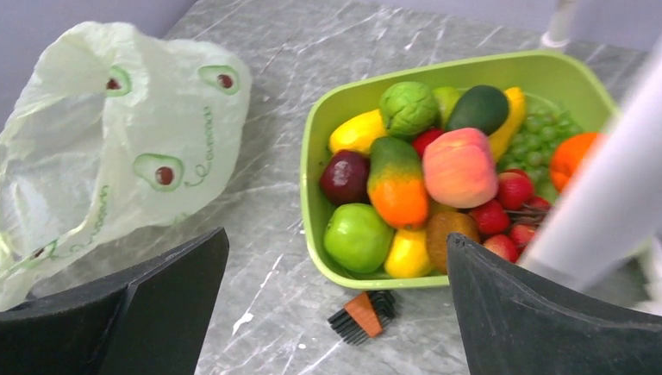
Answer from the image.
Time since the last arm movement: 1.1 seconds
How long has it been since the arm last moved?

It has been 1.1 seconds since the arm last moved.

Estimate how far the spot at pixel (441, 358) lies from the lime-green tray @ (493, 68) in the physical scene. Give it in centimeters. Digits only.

35.9

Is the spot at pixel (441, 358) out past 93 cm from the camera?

No

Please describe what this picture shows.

Two black gripper fingers are over a grey marbled surface with a container of assorted fruit, a printed plastic bag, a small brush-like item and a blurry white object in the foreground.

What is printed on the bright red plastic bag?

The plastic bag is whitish green rather than bright red, and it has avocado pictures and writing printed on it.

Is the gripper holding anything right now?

No, there is nothing between its black fingers.

